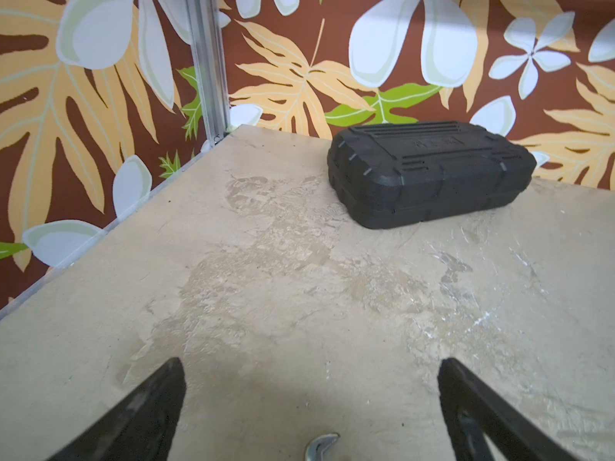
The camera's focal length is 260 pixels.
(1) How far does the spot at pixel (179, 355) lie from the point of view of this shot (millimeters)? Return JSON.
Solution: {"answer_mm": 184}
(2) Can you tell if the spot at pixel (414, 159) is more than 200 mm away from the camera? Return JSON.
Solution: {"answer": true}
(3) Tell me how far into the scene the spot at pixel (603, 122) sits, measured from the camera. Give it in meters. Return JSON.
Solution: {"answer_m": 0.374}
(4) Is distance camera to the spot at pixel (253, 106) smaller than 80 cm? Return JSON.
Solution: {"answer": true}
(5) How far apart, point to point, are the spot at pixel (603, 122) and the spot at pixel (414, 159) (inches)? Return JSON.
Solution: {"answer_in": 13.8}
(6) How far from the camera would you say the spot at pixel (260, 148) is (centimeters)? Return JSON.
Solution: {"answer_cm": 42.5}
